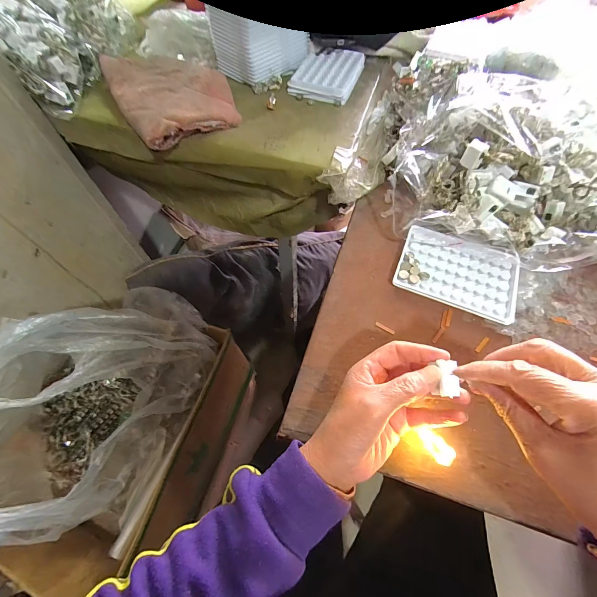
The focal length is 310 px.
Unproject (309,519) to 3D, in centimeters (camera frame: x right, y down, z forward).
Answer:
(0.8, 16.2, 22.6)

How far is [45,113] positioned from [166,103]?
0.633 feet

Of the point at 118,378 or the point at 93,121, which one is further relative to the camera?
the point at 118,378

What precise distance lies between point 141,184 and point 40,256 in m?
0.198

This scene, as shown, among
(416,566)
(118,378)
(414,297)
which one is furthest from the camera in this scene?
(118,378)

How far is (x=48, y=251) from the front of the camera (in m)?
0.495

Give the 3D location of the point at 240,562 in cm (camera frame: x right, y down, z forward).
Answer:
(-3.9, 17.7, 20.8)

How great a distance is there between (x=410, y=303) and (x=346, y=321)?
0.077m

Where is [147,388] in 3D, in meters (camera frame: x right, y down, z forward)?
(-0.265, 0.158, 0.545)

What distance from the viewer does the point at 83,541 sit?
0.498 m

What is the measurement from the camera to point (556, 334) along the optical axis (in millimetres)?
330

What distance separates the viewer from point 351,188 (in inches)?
16.94

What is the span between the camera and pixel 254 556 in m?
0.208

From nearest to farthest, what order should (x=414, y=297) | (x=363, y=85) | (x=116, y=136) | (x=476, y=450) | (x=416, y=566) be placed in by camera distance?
(x=476, y=450)
(x=414, y=297)
(x=416, y=566)
(x=116, y=136)
(x=363, y=85)

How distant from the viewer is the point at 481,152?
341mm

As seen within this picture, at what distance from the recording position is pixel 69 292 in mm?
554

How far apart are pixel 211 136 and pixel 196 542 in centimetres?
44.7

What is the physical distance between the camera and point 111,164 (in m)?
0.522

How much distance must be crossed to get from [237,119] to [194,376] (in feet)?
1.394

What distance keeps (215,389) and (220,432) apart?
0.343 feet

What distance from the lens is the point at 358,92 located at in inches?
19.18

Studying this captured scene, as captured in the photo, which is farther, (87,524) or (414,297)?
(87,524)
